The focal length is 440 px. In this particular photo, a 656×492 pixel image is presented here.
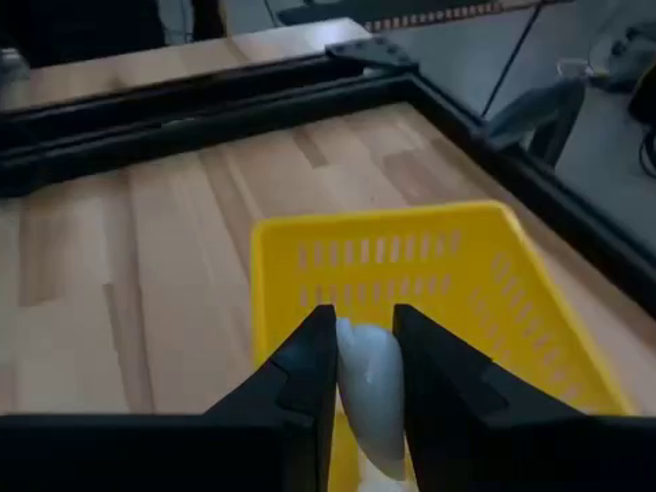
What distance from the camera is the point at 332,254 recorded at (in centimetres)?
19.8

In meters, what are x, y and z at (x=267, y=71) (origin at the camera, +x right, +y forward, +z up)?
(-0.049, 0.359, 0.141)

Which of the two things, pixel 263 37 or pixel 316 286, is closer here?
pixel 316 286

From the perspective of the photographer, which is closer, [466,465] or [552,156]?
[466,465]

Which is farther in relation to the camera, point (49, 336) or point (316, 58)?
point (316, 58)

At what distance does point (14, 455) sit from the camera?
1.40 inches

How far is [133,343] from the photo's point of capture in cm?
21.0

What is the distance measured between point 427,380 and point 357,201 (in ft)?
0.69

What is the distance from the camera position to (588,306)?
9.10 inches

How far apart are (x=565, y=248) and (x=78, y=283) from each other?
0.896 ft

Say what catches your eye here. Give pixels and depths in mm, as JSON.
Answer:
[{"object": "yellow bin", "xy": [533, 340], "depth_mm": 177}, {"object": "white trinket", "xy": [372, 390], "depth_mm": 88}, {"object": "worktop", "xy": [137, 286], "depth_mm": 234}]

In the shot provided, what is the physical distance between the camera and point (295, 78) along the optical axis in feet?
1.19

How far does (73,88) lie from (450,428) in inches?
16.55

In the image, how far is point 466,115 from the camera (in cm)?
32.3

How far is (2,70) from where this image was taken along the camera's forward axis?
1.171 feet

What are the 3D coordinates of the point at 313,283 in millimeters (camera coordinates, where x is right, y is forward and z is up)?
(-7, 202, -17)

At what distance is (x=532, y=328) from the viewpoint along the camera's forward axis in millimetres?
178

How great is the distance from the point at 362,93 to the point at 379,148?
0.182 ft
